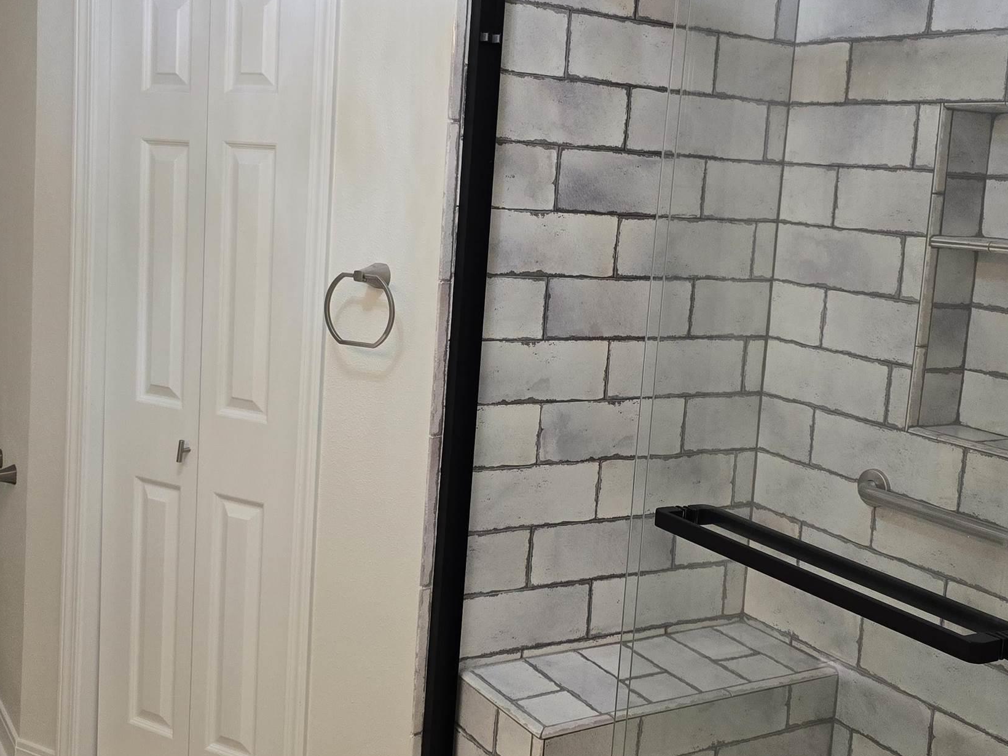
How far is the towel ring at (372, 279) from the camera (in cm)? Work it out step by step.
Edges: (373, 263), (373, 348)
True span ≈ 16.7 cm
Span in pixels = 348 - 263 = 85 px
Focal length ≈ 1250 px
Depth = focal length * true span / span in pixels = 1250 * 16.7 / 85 = 245.6 cm
